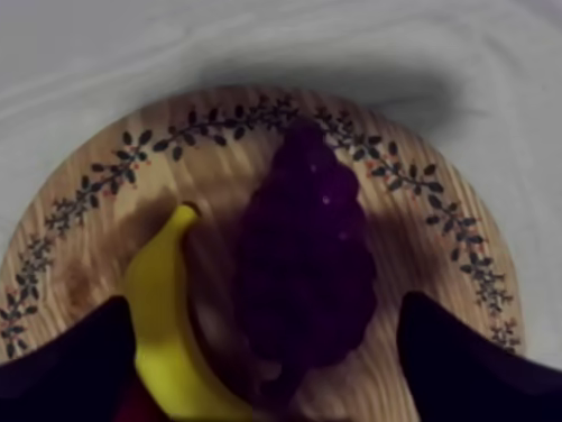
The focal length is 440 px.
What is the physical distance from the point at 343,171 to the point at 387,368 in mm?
110

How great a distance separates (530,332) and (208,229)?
0.648ft

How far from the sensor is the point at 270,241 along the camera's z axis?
17.9 cm

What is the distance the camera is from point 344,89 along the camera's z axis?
0.228 m

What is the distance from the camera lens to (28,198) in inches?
8.71

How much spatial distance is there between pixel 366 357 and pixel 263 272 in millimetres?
85

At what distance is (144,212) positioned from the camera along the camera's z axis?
21.8cm

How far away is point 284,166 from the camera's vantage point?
19.0 centimetres

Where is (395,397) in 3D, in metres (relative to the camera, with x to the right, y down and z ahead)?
(0.063, 0.102, 0.218)

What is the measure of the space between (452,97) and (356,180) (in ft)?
0.288

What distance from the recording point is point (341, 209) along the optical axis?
0.183 meters

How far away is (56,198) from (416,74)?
21.0cm

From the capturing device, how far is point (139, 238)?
0.715 feet

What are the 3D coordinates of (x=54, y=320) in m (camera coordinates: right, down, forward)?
(-0.125, 0.060, 0.212)

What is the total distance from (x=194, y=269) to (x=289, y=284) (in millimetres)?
66

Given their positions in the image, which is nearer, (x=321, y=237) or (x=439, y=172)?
(x=321, y=237)

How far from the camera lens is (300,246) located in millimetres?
176

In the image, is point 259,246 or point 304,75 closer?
point 259,246

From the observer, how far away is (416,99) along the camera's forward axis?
0.228 m

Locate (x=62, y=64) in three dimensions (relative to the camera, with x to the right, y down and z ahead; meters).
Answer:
(-0.130, -0.087, 0.225)

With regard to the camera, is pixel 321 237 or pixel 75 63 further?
pixel 75 63
